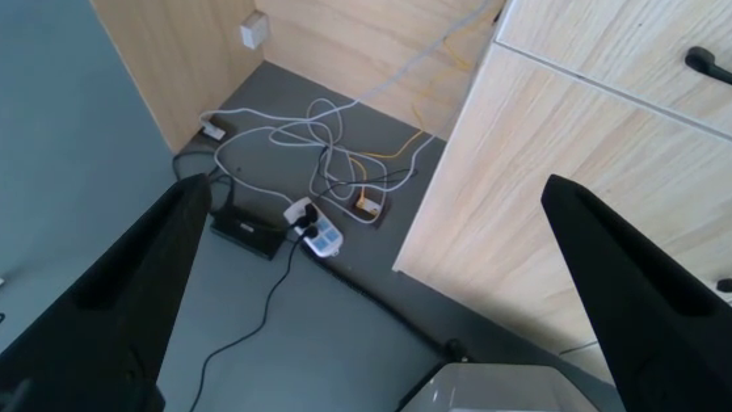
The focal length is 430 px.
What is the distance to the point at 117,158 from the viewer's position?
1.20m

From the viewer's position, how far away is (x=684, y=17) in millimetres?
387

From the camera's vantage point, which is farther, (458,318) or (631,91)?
(458,318)

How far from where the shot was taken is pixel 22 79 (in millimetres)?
1293

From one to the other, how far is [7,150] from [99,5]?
2.080ft

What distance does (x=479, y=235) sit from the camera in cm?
80.6

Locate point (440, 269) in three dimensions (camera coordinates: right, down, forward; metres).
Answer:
(0.162, 0.141, 0.985)

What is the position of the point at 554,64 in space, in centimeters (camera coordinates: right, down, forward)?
(19.9, -15.0, 47.5)

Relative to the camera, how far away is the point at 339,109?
132.3 cm

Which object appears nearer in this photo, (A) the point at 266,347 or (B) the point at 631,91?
(B) the point at 631,91

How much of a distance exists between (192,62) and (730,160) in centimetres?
108.7

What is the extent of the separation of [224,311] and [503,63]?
847mm

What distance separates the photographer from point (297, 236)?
3.774 ft

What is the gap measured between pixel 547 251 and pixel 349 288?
519 millimetres

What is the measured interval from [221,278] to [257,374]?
0.818 ft

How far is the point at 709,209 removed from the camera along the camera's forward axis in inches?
21.05

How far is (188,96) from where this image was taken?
115.0cm

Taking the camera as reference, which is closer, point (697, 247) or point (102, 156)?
point (697, 247)

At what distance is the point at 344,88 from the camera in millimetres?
1325

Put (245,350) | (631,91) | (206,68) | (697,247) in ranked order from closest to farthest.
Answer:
(631,91) < (697,247) < (245,350) < (206,68)

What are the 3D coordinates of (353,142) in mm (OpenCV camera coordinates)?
(-38, -184, 1279)

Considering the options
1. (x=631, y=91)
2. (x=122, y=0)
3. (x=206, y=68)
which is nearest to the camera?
(x=631, y=91)

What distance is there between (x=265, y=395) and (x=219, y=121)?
76.0 centimetres
